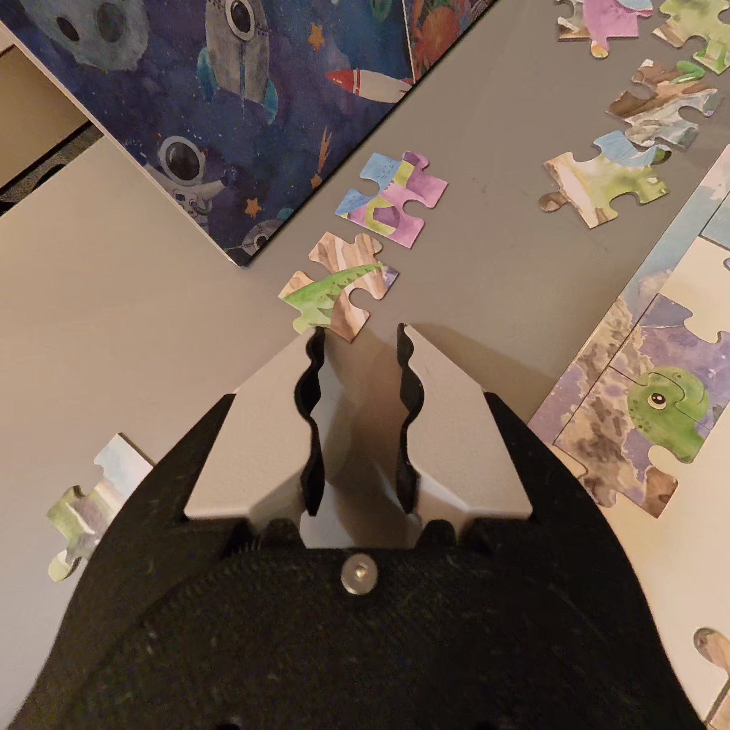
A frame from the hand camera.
viewer distance to the point at (x=377, y=4) = 5.6 inches
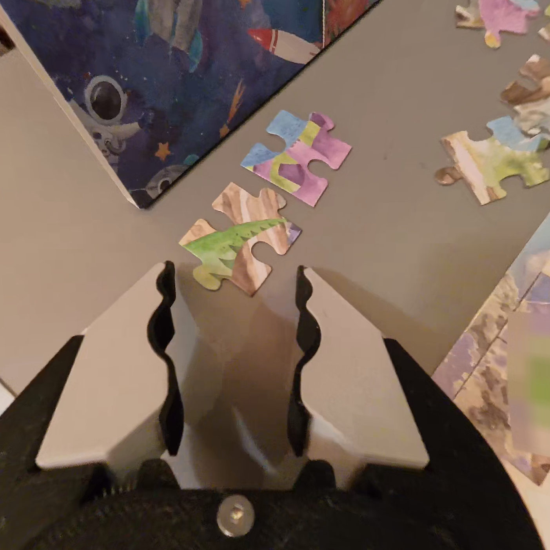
viewer distance to the point at (x=496, y=322) = 6.6 inches
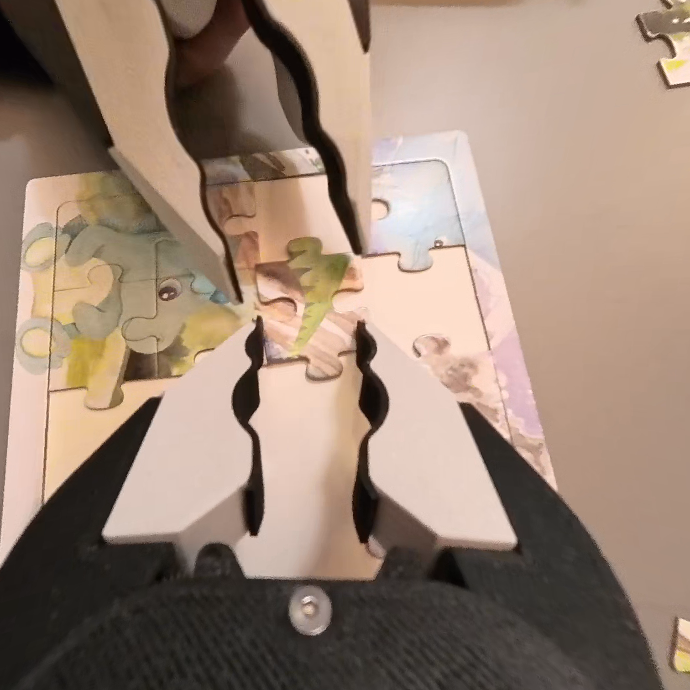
viewer distance to the point at (x=461, y=524) = 2.6 inches
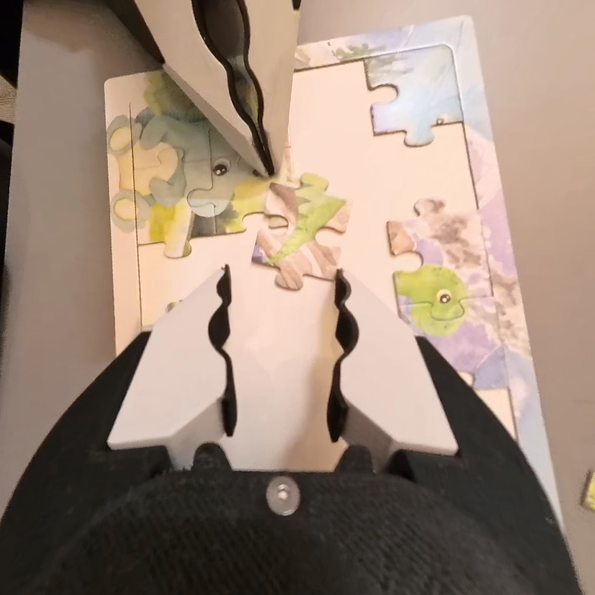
viewer distance to the point at (x=250, y=435) = 6.0 inches
